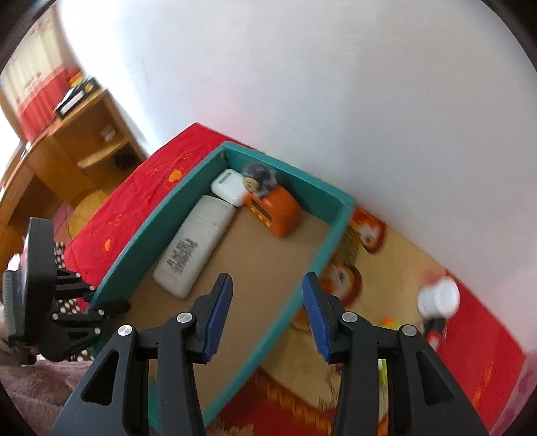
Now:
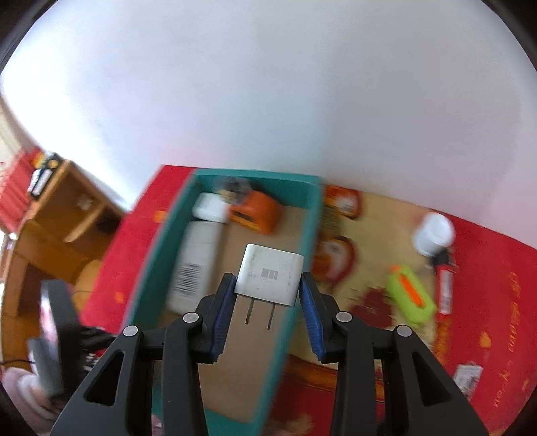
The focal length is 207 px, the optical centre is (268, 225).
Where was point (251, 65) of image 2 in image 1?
[326, 54]
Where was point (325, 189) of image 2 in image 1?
[354, 212]
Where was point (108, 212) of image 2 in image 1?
[128, 149]
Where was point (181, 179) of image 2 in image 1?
[209, 145]
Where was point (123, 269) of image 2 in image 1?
[120, 217]
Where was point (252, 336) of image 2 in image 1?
[227, 335]
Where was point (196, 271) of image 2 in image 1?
[191, 247]
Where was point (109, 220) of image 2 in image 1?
[128, 156]
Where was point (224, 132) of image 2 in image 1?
[271, 113]
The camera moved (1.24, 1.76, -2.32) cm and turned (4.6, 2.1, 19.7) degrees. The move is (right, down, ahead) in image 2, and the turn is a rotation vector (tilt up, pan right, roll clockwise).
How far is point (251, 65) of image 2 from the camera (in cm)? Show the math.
Match in image 1: (326, 54)
Lens distortion: too large to triangulate
Estimated depth ≈ 17.0 cm
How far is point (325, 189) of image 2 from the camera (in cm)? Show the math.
Match in image 1: (354, 212)
Lens distortion: too large to triangulate
Estimated depth ≈ 28.8 cm
